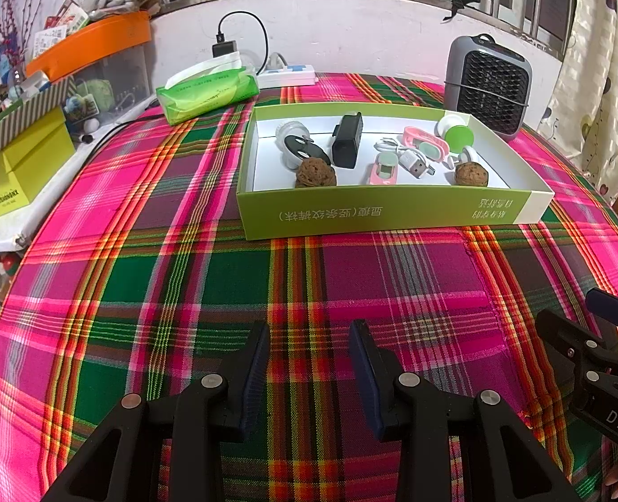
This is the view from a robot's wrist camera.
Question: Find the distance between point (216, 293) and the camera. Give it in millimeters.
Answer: 143 millimeters

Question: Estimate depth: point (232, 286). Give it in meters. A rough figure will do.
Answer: 0.15 meters

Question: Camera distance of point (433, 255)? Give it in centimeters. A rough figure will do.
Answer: 16 centimeters

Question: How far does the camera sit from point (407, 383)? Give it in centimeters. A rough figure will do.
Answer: 7 centimeters

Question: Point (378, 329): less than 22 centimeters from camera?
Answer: yes

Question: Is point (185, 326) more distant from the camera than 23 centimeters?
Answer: no

